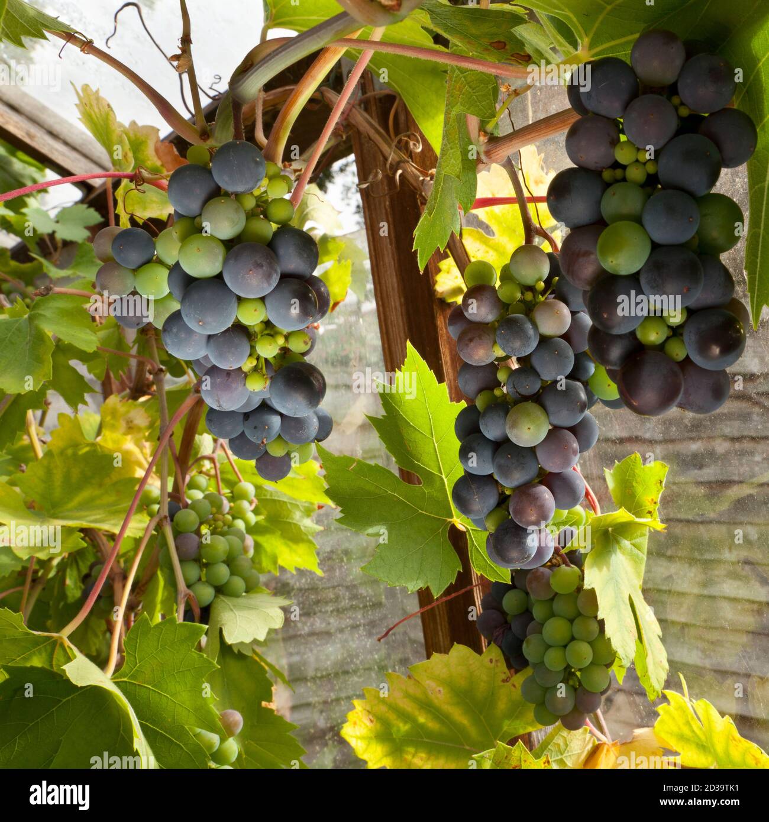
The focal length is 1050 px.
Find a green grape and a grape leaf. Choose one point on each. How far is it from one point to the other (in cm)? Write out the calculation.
Green grape: at (719, 223), depth ≈ 36.1 cm
Grape leaf: at (404, 501), depth ≈ 50.4 cm
Difference in the image plane ≈ 15.1 cm
Depth difference = 50.4 − 36.1 = 14.3 cm
Straight-line distance = √(difference in the image plane² + depth difference²) = √(15.1² + 14.3²) = 20.8 cm
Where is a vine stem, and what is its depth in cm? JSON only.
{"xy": [130, 514], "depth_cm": 52.5}
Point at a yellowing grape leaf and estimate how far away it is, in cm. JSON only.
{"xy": [440, 712], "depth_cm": 54.4}
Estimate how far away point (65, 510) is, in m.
0.627
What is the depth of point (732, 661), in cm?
52.4
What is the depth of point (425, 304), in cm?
63.0
